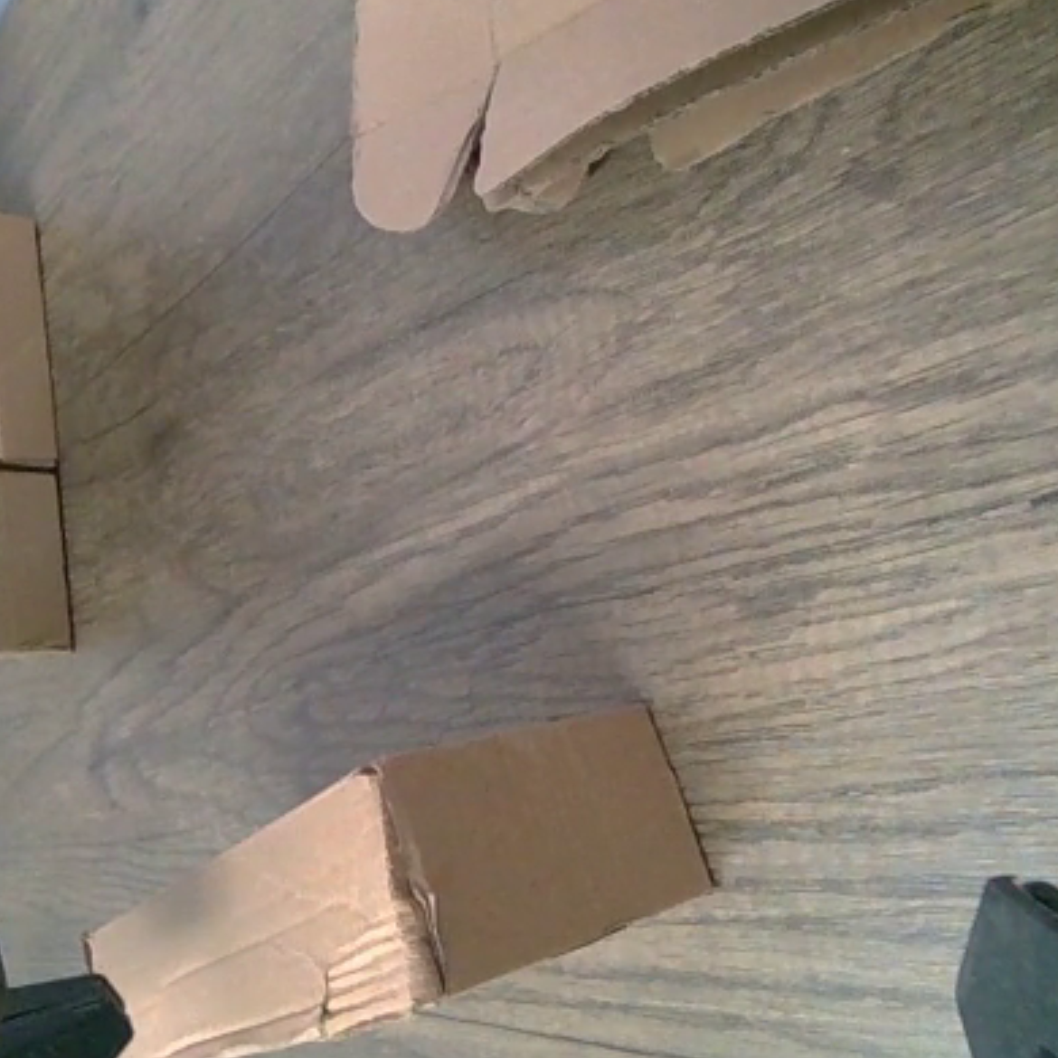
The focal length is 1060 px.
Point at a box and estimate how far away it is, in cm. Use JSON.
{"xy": [454, 864], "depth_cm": 22.3}
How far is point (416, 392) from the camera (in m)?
0.346
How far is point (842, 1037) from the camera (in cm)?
24.7
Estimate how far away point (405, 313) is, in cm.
34.7
